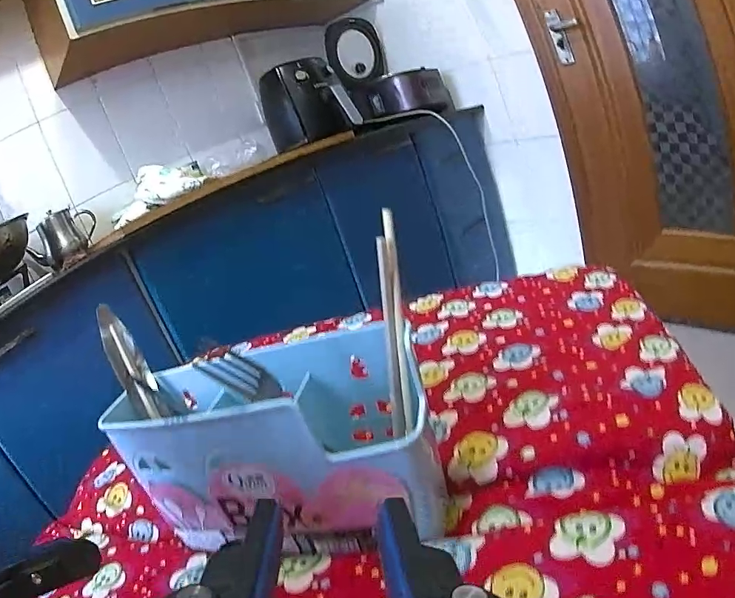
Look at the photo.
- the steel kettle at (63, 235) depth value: 964 mm
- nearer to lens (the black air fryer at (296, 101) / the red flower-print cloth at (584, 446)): the red flower-print cloth
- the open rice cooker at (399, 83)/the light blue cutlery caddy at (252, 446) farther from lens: the open rice cooker
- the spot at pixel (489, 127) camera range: 1488 mm
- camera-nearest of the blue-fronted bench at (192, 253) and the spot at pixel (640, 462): the spot at pixel (640, 462)
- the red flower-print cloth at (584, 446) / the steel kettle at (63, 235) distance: 1179 mm
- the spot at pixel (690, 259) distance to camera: 1172 mm
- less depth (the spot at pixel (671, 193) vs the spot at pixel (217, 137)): the spot at pixel (671, 193)
